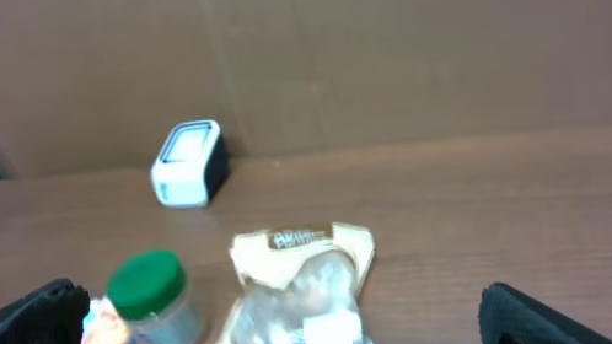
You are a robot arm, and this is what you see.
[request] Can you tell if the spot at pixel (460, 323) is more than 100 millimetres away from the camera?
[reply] Yep
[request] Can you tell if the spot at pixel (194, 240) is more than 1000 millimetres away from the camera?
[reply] Nope
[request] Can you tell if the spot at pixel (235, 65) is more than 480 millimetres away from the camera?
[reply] Yep
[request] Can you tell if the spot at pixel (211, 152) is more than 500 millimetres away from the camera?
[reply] Yep
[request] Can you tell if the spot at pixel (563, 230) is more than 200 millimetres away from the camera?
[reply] Yep
